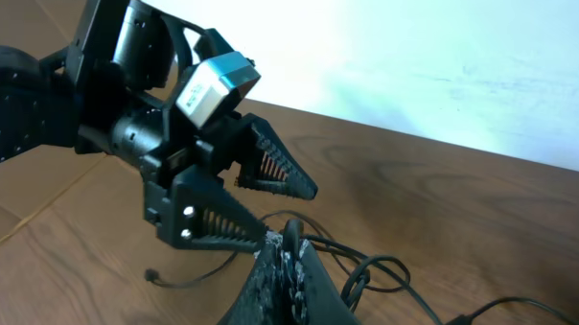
- What distance is the spot at pixel (101, 6) from the camera at? Round it. Don't use digits.
- Eight inches
- I'm trying to figure out if the spot at pixel (417, 12) or the spot at pixel (243, 301) is closer to the camera. Which?
- The spot at pixel (243, 301)
- What's the distance from my viewpoint to the spot at pixel (486, 230)? Round it. Don't use digits.
- Nineteen inches
- From the camera, how far is the spot at pixel (41, 269)? Round it. Don't use digits.
- Twenty-six inches
- At what distance from the camera does the spot at pixel (6, 123) appear? Round it. Don't use digits.
- Seven inches
- I'd like to know the distance between the spot at pixel (101, 6) and the spot at pixel (6, 123). Round it. Don't use digits.
- Four inches
- Estimate how far from the lens the spot at pixel (316, 220) is. Round it. Don't use digits.
- Twenty-two inches
